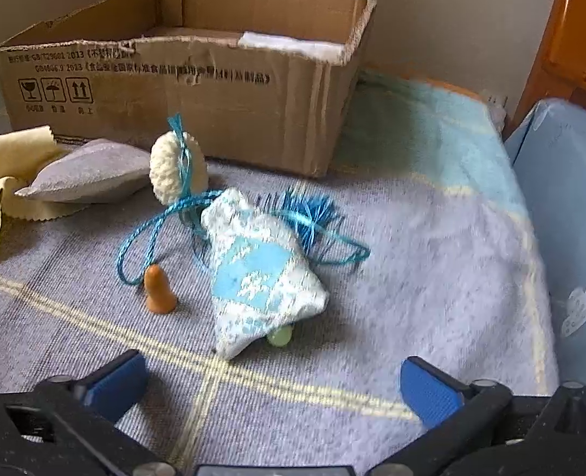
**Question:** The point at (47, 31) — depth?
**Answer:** 10.1 inches

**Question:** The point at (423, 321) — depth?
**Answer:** 6.8 inches

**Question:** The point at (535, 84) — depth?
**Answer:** 32.3 inches

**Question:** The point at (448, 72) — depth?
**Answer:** 39.8 inches

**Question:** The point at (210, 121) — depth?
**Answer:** 8.8 inches

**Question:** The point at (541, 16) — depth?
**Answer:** 31.9 inches

